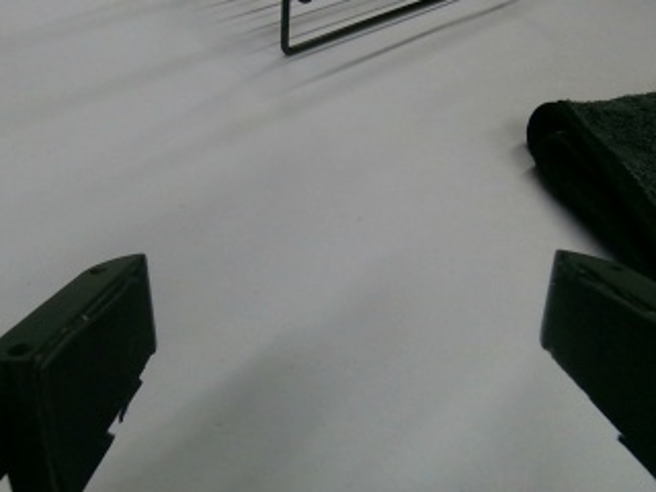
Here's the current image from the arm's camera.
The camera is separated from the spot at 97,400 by 7 cm.
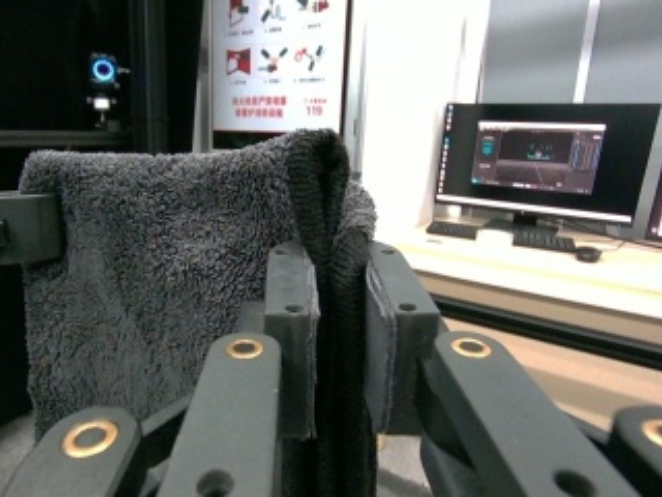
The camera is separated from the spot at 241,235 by 13 cm.
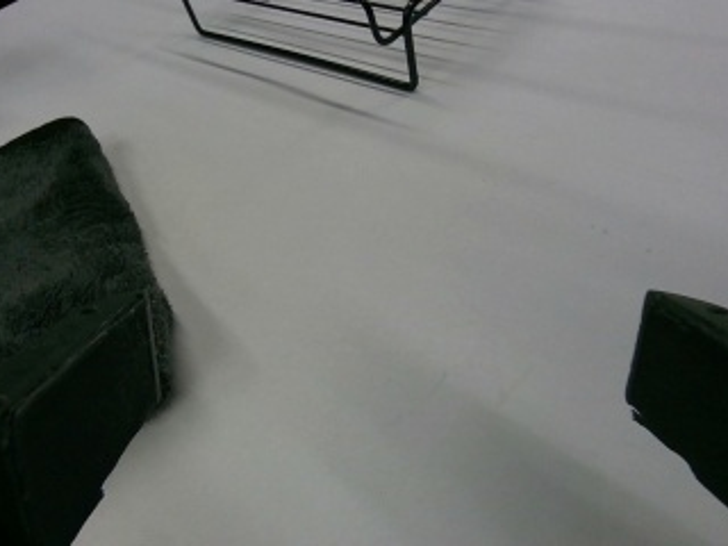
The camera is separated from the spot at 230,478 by 15 cm.
